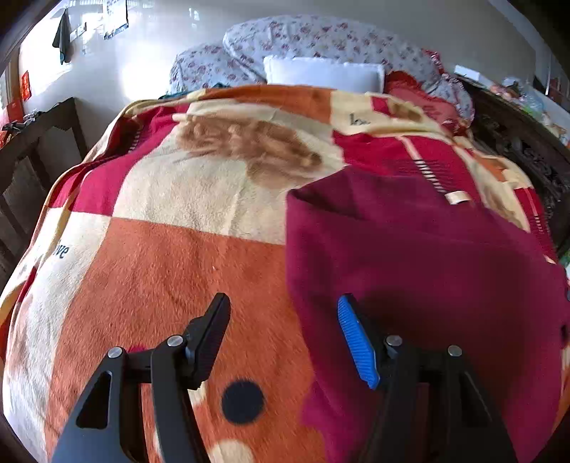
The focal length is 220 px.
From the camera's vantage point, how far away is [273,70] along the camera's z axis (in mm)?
557

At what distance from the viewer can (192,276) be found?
0.15 m

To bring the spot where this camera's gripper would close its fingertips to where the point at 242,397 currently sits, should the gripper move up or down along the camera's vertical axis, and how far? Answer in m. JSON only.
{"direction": "down", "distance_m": 0.067}

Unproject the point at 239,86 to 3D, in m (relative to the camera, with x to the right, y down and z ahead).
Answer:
(-0.085, -0.295, 0.342)

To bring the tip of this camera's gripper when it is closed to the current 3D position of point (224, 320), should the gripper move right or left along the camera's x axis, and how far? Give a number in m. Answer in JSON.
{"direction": "left", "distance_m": 0.029}

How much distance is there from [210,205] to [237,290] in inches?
2.86

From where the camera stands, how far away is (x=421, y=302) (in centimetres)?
11.5

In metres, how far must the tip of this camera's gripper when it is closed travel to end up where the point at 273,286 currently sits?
0.02

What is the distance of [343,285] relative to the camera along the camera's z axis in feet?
0.43

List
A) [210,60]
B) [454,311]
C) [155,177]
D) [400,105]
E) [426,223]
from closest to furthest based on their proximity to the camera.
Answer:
[454,311] < [426,223] < [155,177] < [400,105] < [210,60]

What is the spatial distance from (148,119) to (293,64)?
1.637 ft

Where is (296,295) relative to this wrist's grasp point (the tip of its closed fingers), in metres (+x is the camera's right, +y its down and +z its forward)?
(0.009, 0.000, 0.004)

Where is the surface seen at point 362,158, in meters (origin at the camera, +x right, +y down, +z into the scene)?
(0.112, -0.115, 0.280)

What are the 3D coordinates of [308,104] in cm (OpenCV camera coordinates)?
(4.6, -24.9, 34.7)

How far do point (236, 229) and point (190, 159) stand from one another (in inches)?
3.99

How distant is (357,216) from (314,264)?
4.7 cm

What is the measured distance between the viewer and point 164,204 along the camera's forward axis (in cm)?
17.4

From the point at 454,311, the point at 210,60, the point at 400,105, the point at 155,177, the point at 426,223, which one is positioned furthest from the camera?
the point at 210,60

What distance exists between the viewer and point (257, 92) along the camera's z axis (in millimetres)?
343

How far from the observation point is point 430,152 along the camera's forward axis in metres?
0.28

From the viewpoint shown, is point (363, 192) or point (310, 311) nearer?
point (310, 311)

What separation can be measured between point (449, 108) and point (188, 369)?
972 mm

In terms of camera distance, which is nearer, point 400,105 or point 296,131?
point 296,131

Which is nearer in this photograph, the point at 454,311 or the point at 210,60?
the point at 454,311

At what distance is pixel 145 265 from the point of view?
0.506ft

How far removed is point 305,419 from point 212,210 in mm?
168

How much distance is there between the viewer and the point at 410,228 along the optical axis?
0.14m
